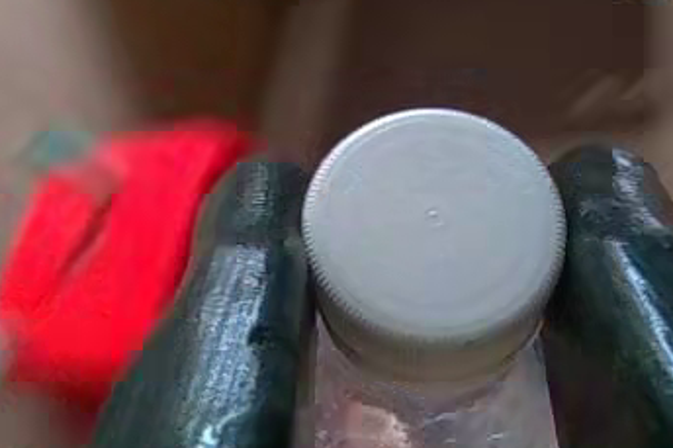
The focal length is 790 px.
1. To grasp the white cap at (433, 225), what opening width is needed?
2.7 cm
